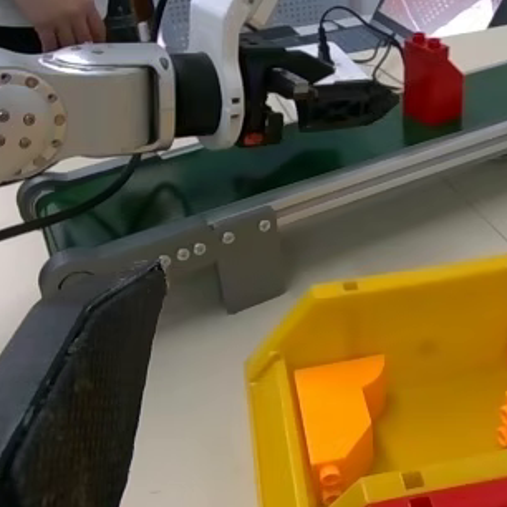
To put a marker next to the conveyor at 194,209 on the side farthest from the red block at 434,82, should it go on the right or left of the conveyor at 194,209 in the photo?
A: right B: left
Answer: B
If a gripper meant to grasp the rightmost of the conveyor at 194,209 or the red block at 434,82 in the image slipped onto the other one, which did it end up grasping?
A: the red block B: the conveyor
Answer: B
